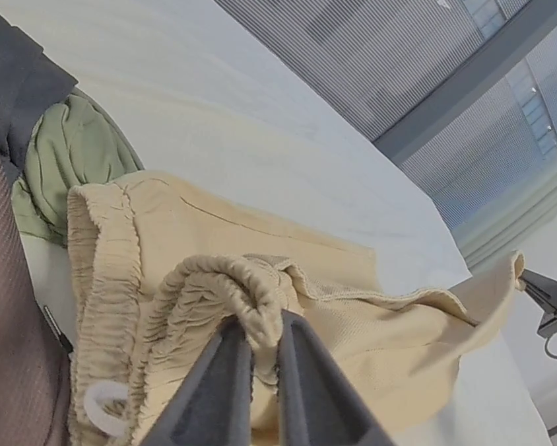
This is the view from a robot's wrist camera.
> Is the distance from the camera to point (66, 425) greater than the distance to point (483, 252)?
No
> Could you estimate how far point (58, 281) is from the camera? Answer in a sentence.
In camera coordinates, point (58, 281) has a depth of 19.4 centimetres.
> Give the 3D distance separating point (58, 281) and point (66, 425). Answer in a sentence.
The segment joining point (58, 281) and point (66, 425) has a length of 9.1 centimetres.
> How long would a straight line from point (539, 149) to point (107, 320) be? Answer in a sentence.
Going straight from point (539, 149) to point (107, 320) covers 216.4 centimetres.
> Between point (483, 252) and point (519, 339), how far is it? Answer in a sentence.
The Euclidean distance from point (519, 339) to point (483, 252) measures 60.4 centimetres.
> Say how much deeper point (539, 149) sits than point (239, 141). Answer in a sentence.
The range offset of point (539, 149) beyond point (239, 141) is 116.7 centimetres.
